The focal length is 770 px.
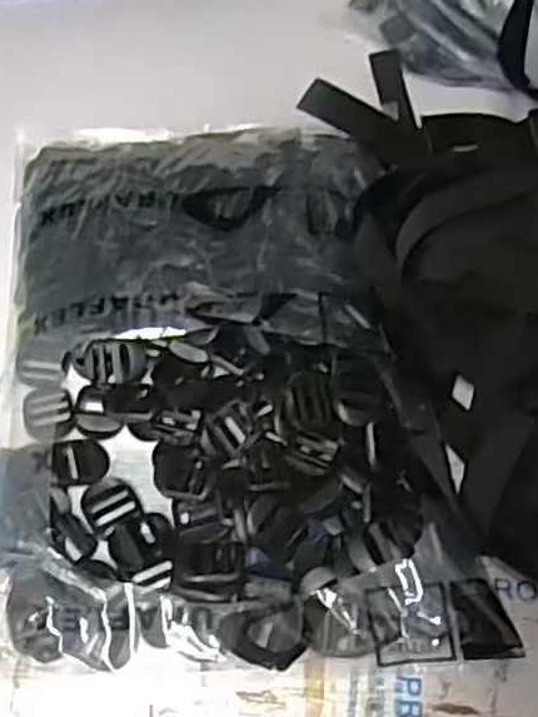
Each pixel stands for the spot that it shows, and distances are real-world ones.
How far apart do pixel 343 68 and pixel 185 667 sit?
1.736 feet

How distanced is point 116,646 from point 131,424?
0.138 metres

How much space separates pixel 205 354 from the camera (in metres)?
0.503

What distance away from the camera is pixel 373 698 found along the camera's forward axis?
404 mm

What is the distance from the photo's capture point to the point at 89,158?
0.551m

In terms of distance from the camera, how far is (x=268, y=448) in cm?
47.1

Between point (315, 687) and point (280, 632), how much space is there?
34mm

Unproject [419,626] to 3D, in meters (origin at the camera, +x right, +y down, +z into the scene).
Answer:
(0.080, 0.143, 0.405)

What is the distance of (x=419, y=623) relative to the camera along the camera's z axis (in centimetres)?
40.5

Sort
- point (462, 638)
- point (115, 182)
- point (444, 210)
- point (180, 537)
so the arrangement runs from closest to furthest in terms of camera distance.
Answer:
point (462, 638) < point (180, 537) < point (444, 210) < point (115, 182)

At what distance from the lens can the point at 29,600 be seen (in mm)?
413

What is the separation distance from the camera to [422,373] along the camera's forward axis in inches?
18.69

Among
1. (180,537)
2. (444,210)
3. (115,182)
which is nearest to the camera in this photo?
(180,537)

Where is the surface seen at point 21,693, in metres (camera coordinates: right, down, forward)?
(-0.133, 0.181, 0.398)

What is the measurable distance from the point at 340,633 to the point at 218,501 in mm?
102

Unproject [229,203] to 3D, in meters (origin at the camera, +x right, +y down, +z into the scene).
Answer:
(-0.027, -0.105, 0.532)

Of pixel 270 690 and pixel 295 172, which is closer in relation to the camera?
pixel 270 690

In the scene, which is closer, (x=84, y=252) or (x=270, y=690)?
(x=270, y=690)

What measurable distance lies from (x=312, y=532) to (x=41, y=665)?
0.552 feet

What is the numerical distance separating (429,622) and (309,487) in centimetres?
10.0

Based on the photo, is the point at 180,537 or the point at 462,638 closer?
the point at 462,638

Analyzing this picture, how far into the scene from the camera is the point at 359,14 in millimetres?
706

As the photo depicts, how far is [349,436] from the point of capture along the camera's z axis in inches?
18.20
